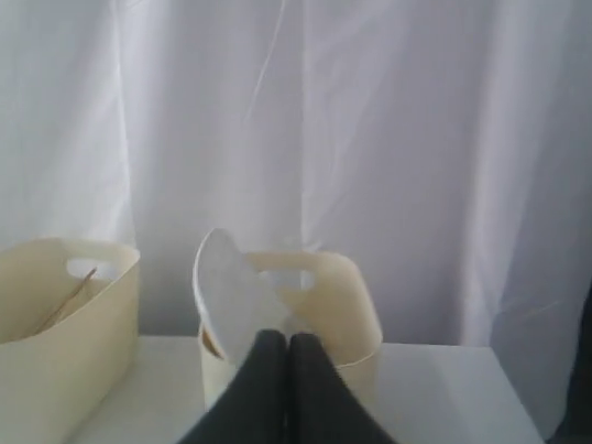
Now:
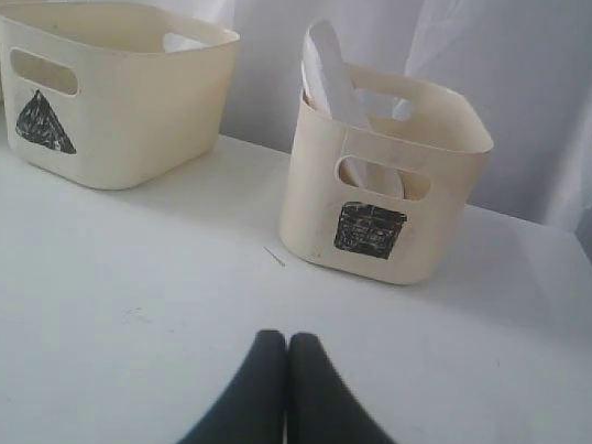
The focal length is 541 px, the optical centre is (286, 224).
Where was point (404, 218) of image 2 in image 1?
hidden
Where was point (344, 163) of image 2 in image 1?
hidden
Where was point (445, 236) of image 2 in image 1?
hidden
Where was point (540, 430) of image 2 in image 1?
out of view
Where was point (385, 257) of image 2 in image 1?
out of view
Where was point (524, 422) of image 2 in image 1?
out of view
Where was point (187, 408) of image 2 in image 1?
out of view
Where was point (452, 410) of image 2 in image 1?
out of view
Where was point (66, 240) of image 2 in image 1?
out of view
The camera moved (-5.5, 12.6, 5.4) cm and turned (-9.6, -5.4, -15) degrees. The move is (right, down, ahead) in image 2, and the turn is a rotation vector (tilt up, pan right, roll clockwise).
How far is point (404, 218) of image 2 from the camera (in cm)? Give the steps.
Match in image 1: hidden, so can't triangulate
Estimated depth ≈ 46.6 cm
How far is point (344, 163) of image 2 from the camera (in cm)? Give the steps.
Match in image 1: hidden, so can't triangulate
Estimated depth ≈ 47.7 cm
